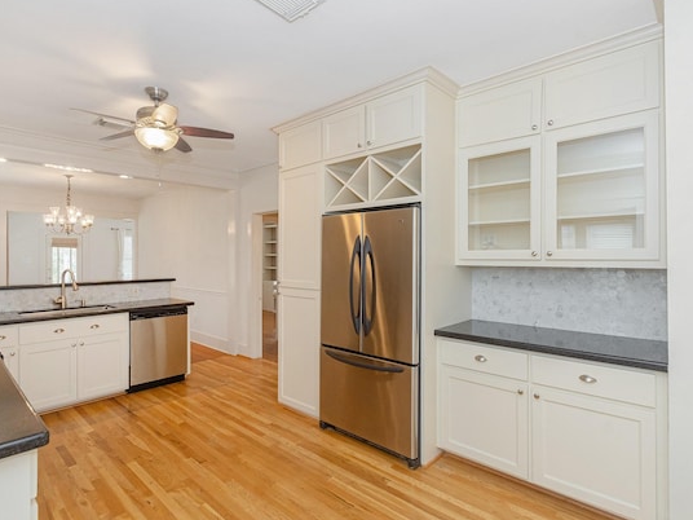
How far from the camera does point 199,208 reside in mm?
6409

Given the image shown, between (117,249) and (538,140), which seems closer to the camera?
(538,140)

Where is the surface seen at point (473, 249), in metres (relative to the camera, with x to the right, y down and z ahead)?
(0.93, -0.08, 2.87)

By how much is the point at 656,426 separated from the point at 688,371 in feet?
1.11

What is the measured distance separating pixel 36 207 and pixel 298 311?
633cm

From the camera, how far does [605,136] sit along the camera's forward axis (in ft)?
7.74

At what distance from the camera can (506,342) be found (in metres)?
2.41

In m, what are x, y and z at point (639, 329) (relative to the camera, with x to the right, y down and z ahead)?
(1.81, 0.43, 2.44)

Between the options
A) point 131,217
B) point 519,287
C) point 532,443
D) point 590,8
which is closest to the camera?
point 590,8

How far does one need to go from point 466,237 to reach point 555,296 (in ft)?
2.43

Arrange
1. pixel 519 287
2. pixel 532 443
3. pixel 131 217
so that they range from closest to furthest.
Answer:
pixel 532 443 < pixel 519 287 < pixel 131 217

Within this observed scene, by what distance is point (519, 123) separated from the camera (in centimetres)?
261

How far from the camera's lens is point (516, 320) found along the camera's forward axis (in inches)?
116

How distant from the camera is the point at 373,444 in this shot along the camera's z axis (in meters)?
2.86

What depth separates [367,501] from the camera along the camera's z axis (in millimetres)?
2296

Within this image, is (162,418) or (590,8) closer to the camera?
(590,8)

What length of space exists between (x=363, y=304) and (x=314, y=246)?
77 centimetres

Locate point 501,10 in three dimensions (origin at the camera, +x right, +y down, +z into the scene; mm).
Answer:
(782, -1260, 1992)

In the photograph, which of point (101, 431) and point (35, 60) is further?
point (101, 431)

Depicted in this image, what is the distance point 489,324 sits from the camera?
298 centimetres

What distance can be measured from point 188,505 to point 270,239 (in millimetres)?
6413

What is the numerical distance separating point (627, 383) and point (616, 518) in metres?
0.77

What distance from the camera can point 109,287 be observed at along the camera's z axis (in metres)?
4.34
